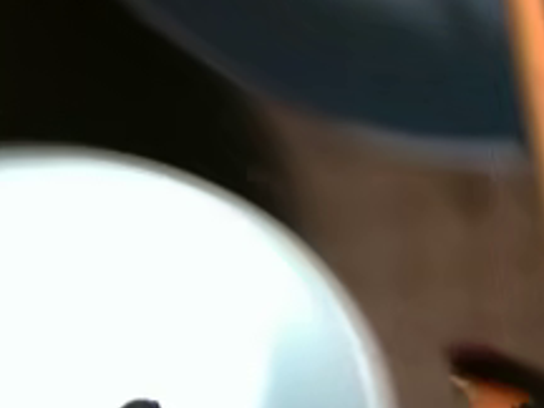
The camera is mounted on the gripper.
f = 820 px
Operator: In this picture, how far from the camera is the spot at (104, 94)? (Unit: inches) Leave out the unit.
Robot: 6.8
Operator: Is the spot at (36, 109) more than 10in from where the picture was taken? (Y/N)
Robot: N
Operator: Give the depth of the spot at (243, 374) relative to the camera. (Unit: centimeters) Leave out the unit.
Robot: 18.2
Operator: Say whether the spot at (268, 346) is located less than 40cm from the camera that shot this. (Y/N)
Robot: Y
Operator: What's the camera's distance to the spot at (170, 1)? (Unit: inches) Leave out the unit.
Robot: 5.1
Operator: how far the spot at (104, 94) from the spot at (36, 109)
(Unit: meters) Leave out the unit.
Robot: 0.014
